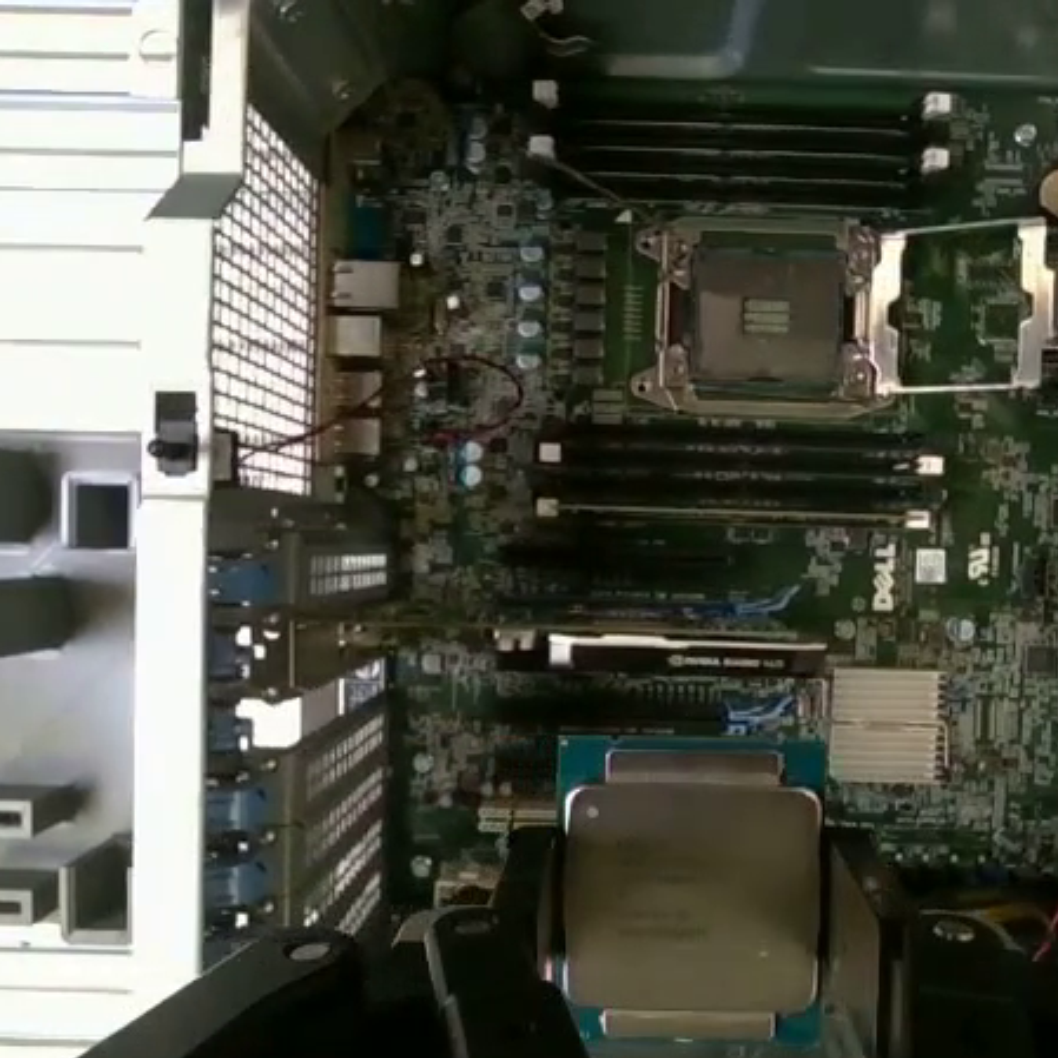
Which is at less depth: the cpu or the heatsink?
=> The cpu
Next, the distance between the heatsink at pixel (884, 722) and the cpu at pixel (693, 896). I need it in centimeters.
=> About 22.7 cm
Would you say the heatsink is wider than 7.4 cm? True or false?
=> False
